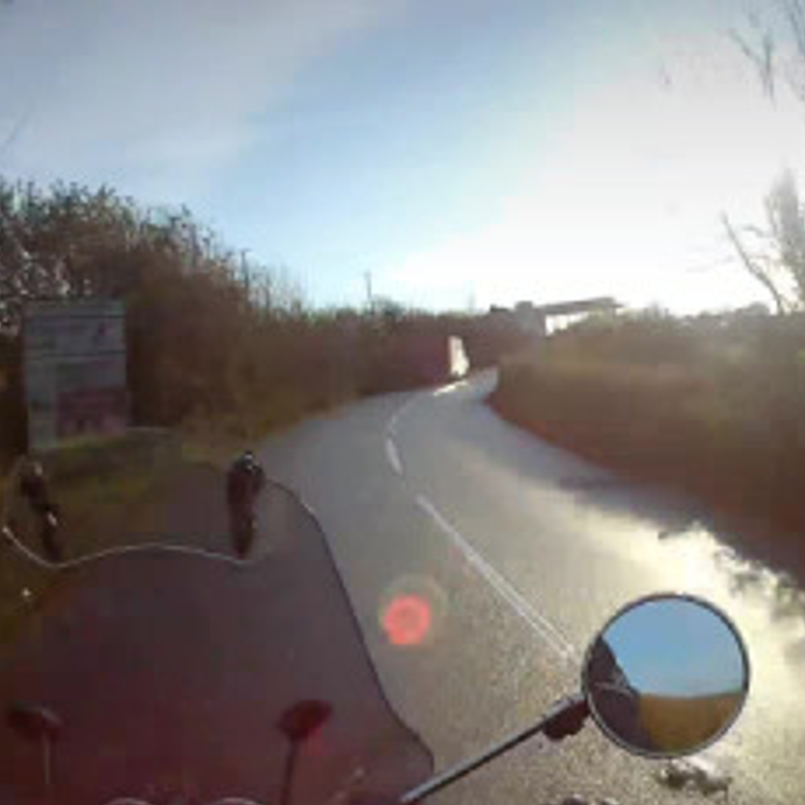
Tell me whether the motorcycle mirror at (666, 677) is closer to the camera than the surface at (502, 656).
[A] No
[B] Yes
[B] Yes
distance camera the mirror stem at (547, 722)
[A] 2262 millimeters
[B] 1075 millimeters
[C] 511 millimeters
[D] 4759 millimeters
[B] 1075 millimeters
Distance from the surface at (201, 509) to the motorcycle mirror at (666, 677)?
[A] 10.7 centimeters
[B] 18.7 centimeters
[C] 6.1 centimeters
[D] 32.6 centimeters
[D] 32.6 centimeters
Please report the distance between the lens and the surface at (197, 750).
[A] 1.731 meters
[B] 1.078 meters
[B] 1.078 meters
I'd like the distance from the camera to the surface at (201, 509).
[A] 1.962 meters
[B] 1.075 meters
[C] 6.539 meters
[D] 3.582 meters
[B] 1.075 meters
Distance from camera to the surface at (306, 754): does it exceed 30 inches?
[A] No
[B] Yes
[B] Yes
